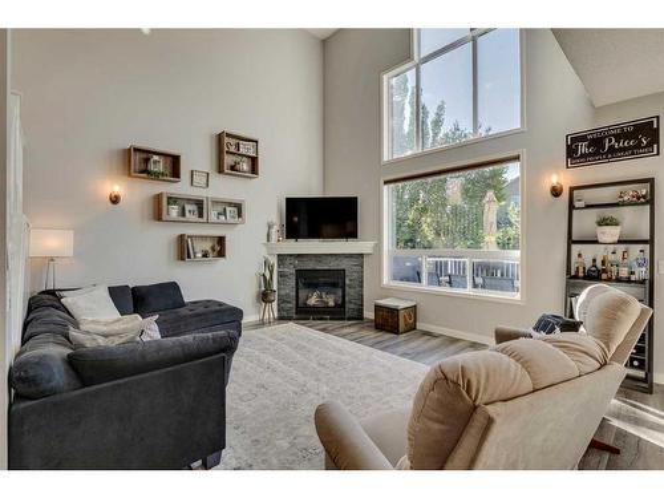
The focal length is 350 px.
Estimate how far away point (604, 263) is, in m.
3.29
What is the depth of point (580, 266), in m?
3.44
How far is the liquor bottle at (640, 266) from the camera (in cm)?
309.4
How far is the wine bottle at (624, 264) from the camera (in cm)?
319.9
